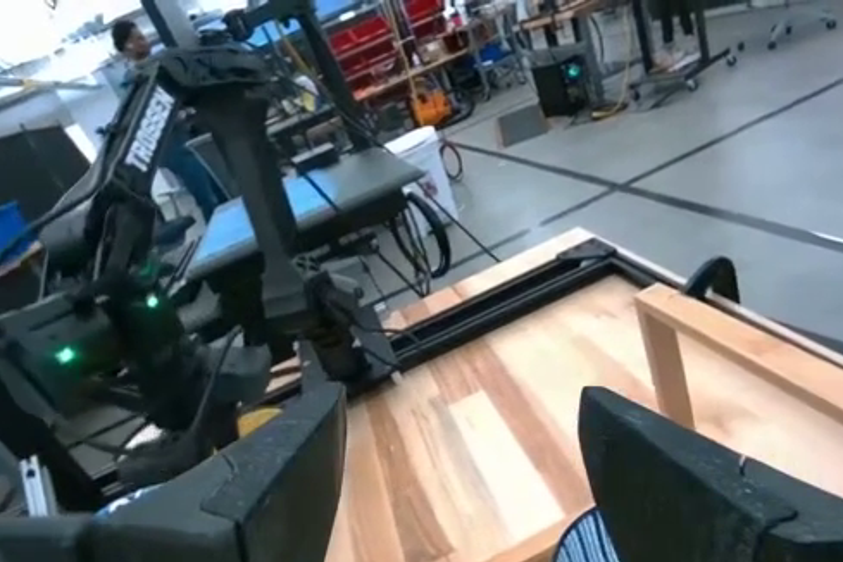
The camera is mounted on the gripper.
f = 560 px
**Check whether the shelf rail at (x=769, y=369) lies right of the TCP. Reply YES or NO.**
YES

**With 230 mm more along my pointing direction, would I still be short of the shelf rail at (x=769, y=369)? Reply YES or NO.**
NO

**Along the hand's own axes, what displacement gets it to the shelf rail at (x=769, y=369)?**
155 mm right, 60 mm down, 137 mm forward

